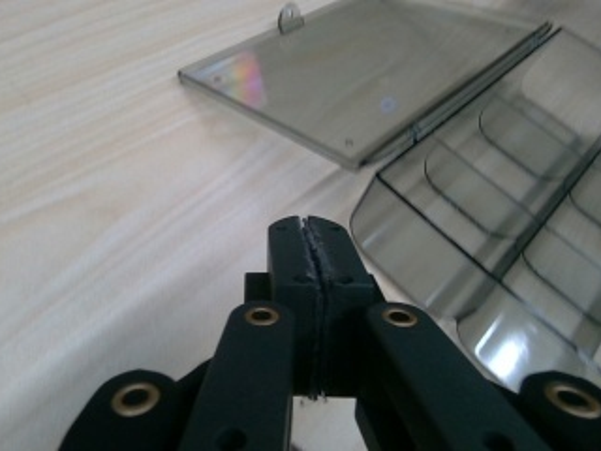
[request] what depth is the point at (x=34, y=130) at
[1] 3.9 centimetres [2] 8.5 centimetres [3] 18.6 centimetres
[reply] [3]
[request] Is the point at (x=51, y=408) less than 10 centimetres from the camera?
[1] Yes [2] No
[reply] [2]
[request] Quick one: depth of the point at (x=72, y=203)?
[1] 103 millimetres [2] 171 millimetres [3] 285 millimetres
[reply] [2]
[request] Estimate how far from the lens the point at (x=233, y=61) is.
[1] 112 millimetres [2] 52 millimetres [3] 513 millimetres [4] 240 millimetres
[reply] [4]
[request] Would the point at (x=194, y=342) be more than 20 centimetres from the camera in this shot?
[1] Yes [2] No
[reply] [2]
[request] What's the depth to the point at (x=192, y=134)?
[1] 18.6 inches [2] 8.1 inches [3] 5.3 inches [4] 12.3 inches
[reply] [2]
